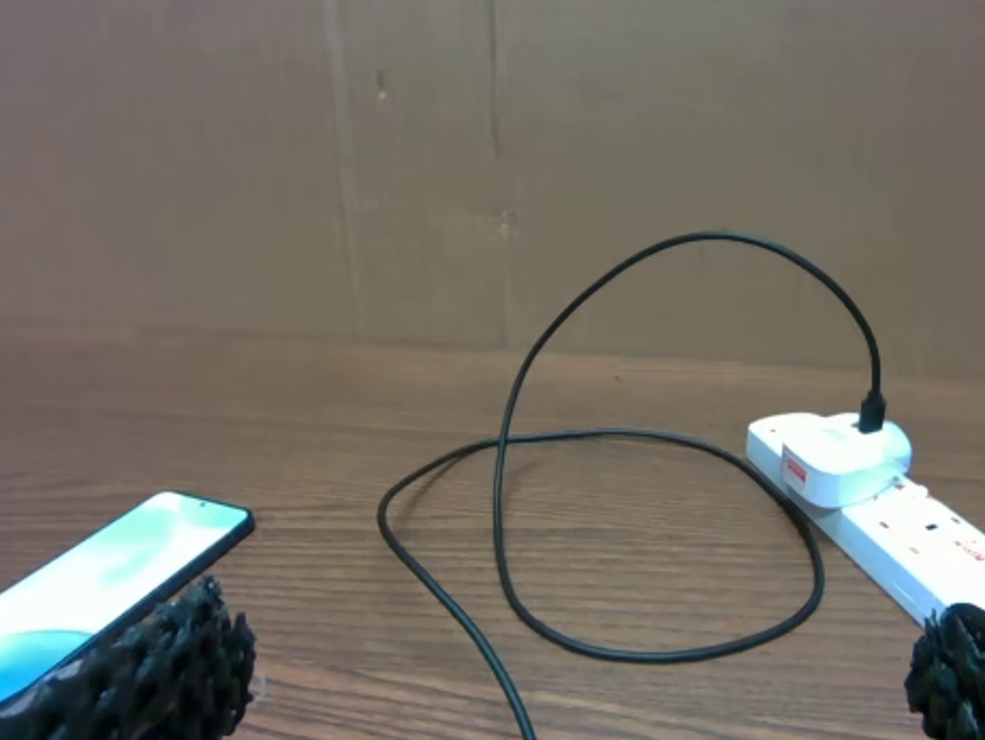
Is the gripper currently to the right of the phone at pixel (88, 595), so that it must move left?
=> yes
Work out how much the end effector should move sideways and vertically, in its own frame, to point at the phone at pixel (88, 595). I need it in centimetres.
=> left by 25.8 cm and down by 17.0 cm
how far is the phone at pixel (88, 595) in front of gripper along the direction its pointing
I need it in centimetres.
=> about 19.7 cm
